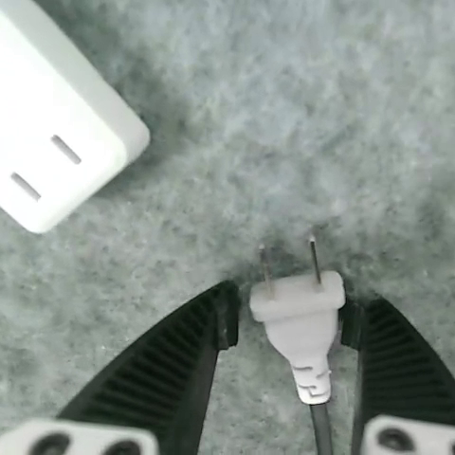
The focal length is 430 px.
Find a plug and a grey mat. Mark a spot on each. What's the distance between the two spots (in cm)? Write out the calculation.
Plug: at (297, 307), depth ≈ 11.5 cm
Grey mat: at (435, 143), depth ≈ 10.4 cm
Offset in the image plane ≈ 5.3 cm
Depth offset = 11.5 - 10.4 = 1.1 cm
Straight-line distance = sqrt(offset in the image plane^2 + depth offset^2) = sqrt(5.3^2 + 1.1^2) = 5.4 cm
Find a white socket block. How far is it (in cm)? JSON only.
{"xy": [39, 123], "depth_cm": 8.9}
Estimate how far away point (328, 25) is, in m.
0.094
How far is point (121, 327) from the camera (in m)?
0.127
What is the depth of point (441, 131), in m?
0.103
